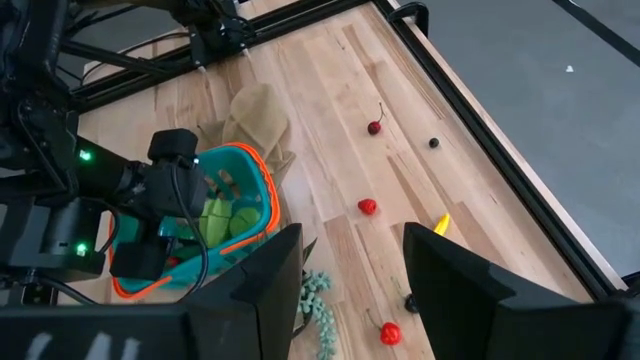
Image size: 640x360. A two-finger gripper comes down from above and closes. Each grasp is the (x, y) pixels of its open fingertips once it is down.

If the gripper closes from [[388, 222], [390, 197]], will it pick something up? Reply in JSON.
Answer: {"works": false, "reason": "misses"}

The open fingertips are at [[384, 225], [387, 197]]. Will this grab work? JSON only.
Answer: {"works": false, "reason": "misses"}

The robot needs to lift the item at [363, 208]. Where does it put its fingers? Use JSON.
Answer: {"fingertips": [[366, 221], [368, 196]]}

